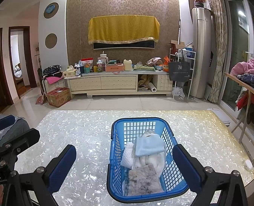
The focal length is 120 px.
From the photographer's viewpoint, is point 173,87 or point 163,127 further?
point 173,87

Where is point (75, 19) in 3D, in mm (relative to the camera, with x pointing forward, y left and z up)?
(1469, 891, 1505)

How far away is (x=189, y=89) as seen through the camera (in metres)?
1.749

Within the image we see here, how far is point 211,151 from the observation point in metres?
0.363

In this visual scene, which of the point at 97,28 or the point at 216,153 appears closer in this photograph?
the point at 216,153

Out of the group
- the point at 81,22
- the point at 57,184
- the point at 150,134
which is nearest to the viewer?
the point at 57,184

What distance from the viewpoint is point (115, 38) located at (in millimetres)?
1633

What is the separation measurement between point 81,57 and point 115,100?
1.001 meters

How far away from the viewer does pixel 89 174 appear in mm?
310

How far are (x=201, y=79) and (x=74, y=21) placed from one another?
2401 millimetres

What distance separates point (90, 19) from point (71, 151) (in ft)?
6.943

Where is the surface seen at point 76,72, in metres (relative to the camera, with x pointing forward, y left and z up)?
(1.587, 0.758, 0.472)

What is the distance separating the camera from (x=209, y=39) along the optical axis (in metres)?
1.303

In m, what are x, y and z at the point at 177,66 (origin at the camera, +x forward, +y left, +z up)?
(1.493, -0.726, 0.541)

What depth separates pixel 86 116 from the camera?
0.611 meters

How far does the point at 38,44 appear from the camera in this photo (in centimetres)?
156.5

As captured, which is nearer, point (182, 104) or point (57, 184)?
point (57, 184)

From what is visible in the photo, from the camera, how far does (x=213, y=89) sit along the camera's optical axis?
159.2 cm

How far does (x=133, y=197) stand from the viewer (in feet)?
0.481

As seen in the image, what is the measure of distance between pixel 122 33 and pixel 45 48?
148.8cm

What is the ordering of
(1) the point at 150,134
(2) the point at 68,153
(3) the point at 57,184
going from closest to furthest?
1. (3) the point at 57,184
2. (2) the point at 68,153
3. (1) the point at 150,134

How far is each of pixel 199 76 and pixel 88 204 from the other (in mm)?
2051

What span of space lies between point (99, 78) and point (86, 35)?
2.795 feet
